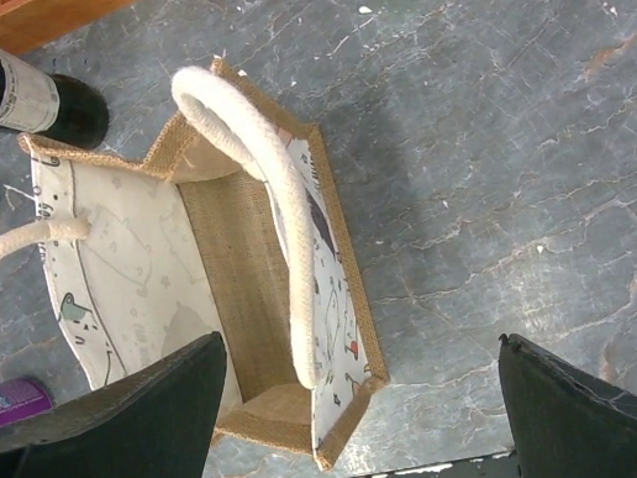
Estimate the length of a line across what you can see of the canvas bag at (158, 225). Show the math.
Actual size ≈ 28.3 cm
Edges: (21, 137), (385, 370)
Size in the image = sqrt((385 - 21)^2 + (370 - 137)^2) = 432 px
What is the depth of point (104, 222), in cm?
30.8
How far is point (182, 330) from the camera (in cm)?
36.8
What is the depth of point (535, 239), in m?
0.363
